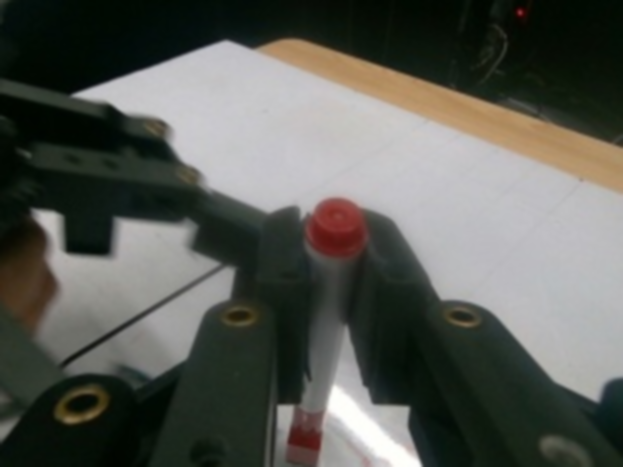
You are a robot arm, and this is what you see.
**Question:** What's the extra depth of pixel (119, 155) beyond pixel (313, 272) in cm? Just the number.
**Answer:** 5.0

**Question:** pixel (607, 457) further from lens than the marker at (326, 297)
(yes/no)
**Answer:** No

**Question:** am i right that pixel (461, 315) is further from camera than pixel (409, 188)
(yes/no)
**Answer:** No

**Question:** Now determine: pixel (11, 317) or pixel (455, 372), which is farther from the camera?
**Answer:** pixel (11, 317)

